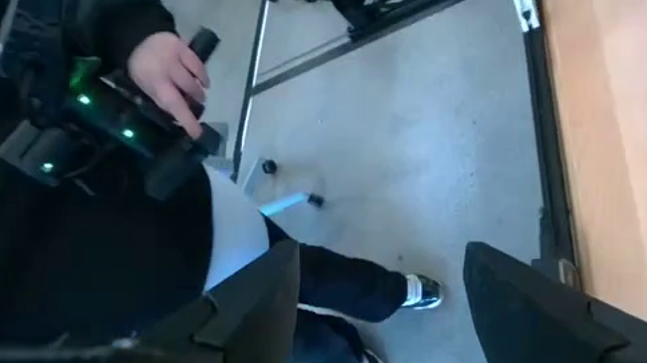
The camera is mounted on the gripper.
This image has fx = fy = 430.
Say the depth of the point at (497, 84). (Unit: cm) About 148.9 cm
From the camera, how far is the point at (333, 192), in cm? About 180.2 cm
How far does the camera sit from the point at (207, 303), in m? About 0.073 m
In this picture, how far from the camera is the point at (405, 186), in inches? About 62.3 in
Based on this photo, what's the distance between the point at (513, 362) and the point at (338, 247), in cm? About 161.4 cm
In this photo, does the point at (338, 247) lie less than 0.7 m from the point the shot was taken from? No
